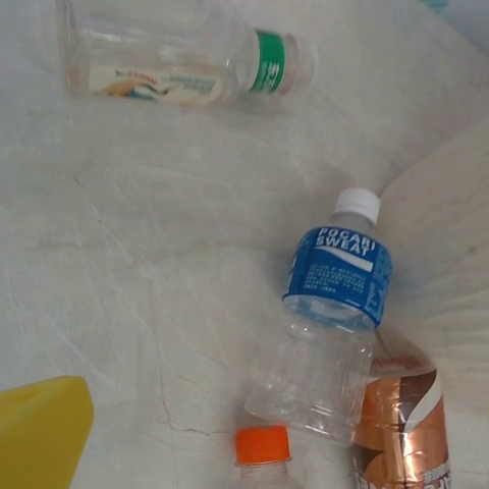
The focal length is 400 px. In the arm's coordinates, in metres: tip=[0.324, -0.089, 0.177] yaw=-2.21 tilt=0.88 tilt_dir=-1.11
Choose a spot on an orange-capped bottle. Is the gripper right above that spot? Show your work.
Orange-capped bottle: pixel (263, 448)
Spot straight below the gripper: (154, 381)
Gap right in the image ≈ 0.054 m
Gap up in the image ≈ -0.036 m
Image right, in the arm's axes = (cos(yaw), sin(yaw)) = (cos(-2.21), sin(-2.21)) = (-0.597, -0.803)
Image up, in the arm's axes = (-sin(yaw), cos(yaw)) = (0.803, -0.597)
Move = gap right × image right + gap up × image up = 0.054 × (-0.597, -0.803) + (-0.036) × (0.803, -0.597) = (-0.061, -0.022) m
Target = tip + move = (0.324, -0.089) + (-0.061, -0.022) = (0.263, -0.111) m
Distance to move = √((-0.061)² + (-0.022)²) = 0.065 m
Lined up (within 0.02 m)? 0.065 ≥ 0.02, so no
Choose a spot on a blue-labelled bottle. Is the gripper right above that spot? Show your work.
Blue-labelled bottle: pixel (334, 295)
Spot straight below the gripper: (154, 381)
Gap right in the image ≈ 0.083 m
Gap up in the image ≈ 0.046 m
Image right, in the arm's axes = (cos(yaw), sin(yaw)) = (cos(-2.21), sin(-2.21)) = (-0.597, -0.803)
Image up, in the arm's axes = (-sin(yaw), cos(yaw)) = (0.803, -0.597)
Move = gap right × image right + gap up × image up = 0.083 × (-0.597, -0.803) + 0.046 × (0.803, -0.597) = (-0.013, -0.094) m
Target = tip + move = (0.324, -0.089) + (-0.013, -0.094) = (0.311, -0.183) m
Distance to move = √((-0.013)² + (-0.094)²) = 0.095 m
Lined up (within 0.02 m)? 0.095 ≥ 0.02, so no
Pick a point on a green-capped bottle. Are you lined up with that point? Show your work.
Green-capped bottle: pixel (171, 66)
Spot straight below the gripper: (154, 381)
Gap right in the image ≈ -0.016 m, ignoring height (the point only appears right of the landing spot because of the viewpoint)
Gap up in the image ≈ 0.174 m
Image right, in the arm's axes = (cos(yaw), sin(yaw)) = (cos(-2.21), sin(-2.21)) = (-0.597, -0.803)
Image up, in the arm's axes = (-sin(yaw), cos(yaw)) = (0.803, -0.597)
Move = gap right × image right + gap up × image up = -0.016 × (-0.597, -0.803) + 0.174 × (0.803, -0.597) = (0.149, -0.091) m
Target = tip + move = (0.324, -0.089) + (0.149, -0.091) = (0.473, -0.180) m
Distance to move = √(0.149² + (-0.091)²) = 0.175 m
Lined up (within 0.02 m)? 0.175 ≥ 0.02, so no
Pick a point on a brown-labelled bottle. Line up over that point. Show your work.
Brown-labelled bottle: pixel (400, 433)
Spot straight below the gripper: (154, 381)
Gap right in the image ≈ 0.128 m
Gap up in the image ≈ -0.030 m
Image right, in the arm's axes = (cos(yaw), sin(yaw)) = (cos(-2.21), sin(-2.21)) = (-0.597, -0.803)
Image up, in the arm's axes = (-sin(yaw), cos(yaw)) = (0.803, -0.597)
Move = gap right × image right + gap up × image up = 0.128 × (-0.597, -0.803) + (-0.030) × (0.803, -0.597) = (-0.101, -0.085) m
Target = tip + move = (0.324, -0.089) + (-0.101, -0.085) = (0.223, -0.174) m
Distance to move = √((-0.101)² + (-0.085)²) = 0.132 m
Lined up before the move (within 0.02 m)? 0.132 ≥ 0.02, so no
